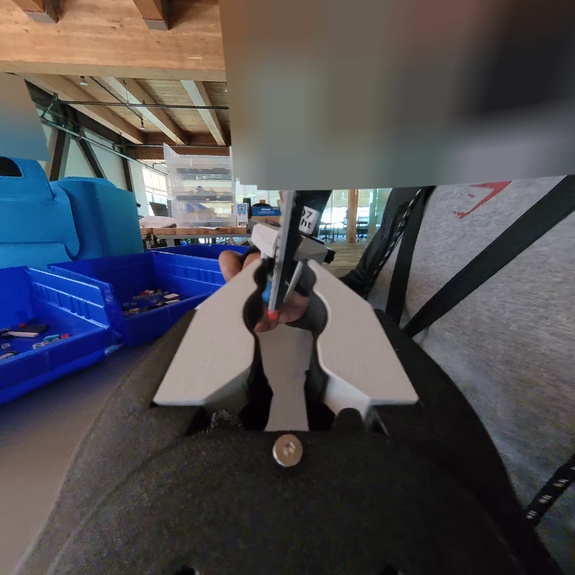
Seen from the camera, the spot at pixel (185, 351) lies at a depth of 7.7 cm.
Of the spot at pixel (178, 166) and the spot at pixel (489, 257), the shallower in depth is the spot at pixel (489, 257).
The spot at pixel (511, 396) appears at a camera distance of 12.8 cm.
